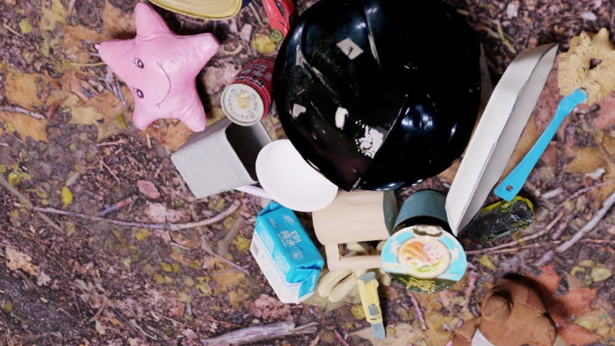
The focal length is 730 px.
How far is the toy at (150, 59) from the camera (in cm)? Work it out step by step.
Endpoints: (142, 2), (142, 130)
Physical span ≈ 17.9 cm
Span in pixels = 130 - 2 = 128 px
Depth = focal length × physical span / span in pixels = 730 × 17.9 / 128 = 102.1 cm
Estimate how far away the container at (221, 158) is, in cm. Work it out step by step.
Endpoints: (184, 180), (268, 134)
Physical span ≈ 13.9 cm
Span in pixels = √((268 - 184)² + (180 - 134)²) = 96 px
Depth = focal length × physical span / span in pixels = 730 × 13.9 / 96 = 105.7 cm
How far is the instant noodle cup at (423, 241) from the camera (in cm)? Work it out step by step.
Endpoints: (423, 189), (423, 293)
Physical span ≈ 14.2 cm
Span in pixels = 293 - 189 = 104 px
Depth = focal length × physical span / span in pixels = 730 × 14.2 / 104 = 99.7 cm
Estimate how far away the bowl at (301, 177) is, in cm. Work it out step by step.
Endpoints: (262, 147), (324, 207)
Physical span ≈ 12.0 cm
Span in pixels = √((324 - 262)² + (207 - 147)²) = 86 px
Depth = focal length × physical span / span in pixels = 730 × 12.0 / 86 = 101.9 cm
